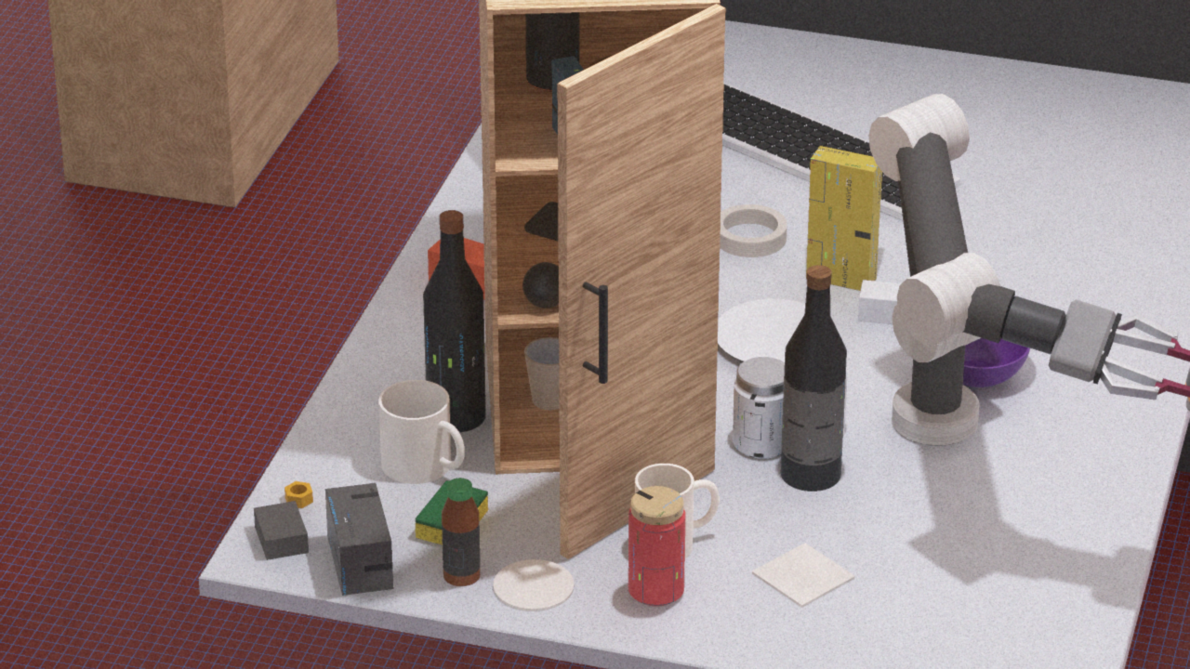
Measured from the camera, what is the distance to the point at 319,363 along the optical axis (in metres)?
6.007

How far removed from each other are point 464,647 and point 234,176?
1.327 metres

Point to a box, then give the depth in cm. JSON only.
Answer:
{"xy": [844, 216], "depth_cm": 485.1}

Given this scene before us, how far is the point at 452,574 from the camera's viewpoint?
14.272ft

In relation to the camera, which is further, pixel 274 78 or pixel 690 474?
pixel 274 78

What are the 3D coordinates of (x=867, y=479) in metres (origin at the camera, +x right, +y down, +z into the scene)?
(0.342, 0.182, 4.541)

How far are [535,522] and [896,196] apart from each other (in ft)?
2.950

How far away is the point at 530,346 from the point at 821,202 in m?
0.478

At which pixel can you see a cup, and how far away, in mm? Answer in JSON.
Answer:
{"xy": [544, 372], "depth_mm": 4615}

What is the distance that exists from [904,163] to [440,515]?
71.0 centimetres

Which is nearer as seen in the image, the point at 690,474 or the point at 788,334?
the point at 690,474

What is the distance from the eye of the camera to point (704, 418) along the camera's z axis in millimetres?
4491

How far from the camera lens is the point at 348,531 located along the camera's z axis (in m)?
4.326

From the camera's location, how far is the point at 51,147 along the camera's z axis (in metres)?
6.596

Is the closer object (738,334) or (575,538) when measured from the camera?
(575,538)

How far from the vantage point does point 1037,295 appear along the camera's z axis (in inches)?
192.74

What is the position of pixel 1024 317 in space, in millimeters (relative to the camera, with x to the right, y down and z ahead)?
(498, -20, 4205)

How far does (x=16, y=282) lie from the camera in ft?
20.387

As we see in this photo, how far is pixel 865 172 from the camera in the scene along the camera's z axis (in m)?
4.802
